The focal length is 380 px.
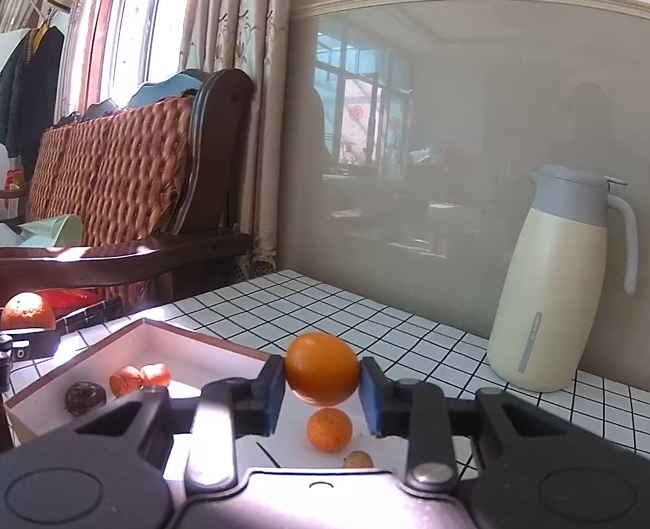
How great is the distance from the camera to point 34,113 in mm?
1585

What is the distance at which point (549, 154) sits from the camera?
0.465 metres

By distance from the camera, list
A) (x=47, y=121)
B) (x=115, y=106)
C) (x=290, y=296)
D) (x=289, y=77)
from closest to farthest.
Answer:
1. (x=290, y=296)
2. (x=289, y=77)
3. (x=115, y=106)
4. (x=47, y=121)

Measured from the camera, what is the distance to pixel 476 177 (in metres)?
0.542

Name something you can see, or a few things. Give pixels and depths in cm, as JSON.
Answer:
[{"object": "tray", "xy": [93, 353], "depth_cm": 33.3}, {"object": "dark wrinkled fruit", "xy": [85, 396], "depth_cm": 28.5}]

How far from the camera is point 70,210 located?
1.026m

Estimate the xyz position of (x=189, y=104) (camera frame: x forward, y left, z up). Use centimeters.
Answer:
(68.1, 26.8, 32.0)

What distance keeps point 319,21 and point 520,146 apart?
0.459 meters

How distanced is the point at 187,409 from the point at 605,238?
1.493 feet

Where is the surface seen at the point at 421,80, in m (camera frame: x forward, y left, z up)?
(0.564, -0.159, 0.303)

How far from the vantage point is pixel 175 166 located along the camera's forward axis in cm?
67.9

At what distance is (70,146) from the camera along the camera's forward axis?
3.818 feet

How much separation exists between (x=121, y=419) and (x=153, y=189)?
0.732 m

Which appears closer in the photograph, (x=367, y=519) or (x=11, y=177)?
(x=367, y=519)

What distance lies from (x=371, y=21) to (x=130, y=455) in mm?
725

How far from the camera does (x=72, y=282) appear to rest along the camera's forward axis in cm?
46.9

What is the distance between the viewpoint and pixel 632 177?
1.282ft

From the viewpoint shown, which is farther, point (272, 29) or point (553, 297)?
point (272, 29)
